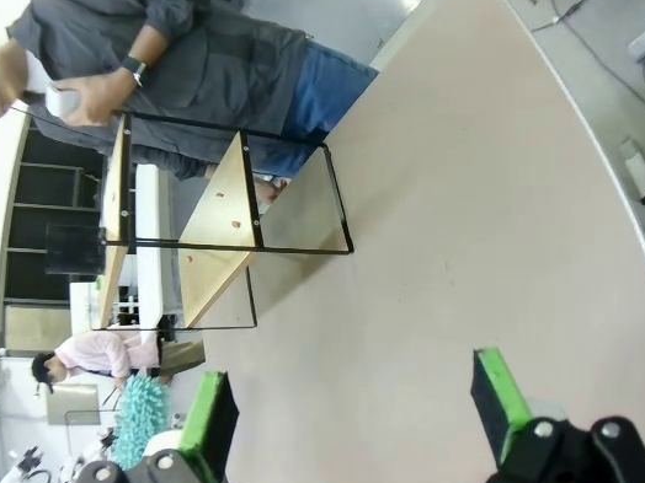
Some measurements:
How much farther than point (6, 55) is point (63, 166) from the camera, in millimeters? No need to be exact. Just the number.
5232
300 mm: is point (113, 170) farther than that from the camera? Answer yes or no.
Yes
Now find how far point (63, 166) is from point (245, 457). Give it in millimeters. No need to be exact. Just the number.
6376
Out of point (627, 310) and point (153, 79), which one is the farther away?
point (153, 79)
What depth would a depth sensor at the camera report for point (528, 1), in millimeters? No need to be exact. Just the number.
1258
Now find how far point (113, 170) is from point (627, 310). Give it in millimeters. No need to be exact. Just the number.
643
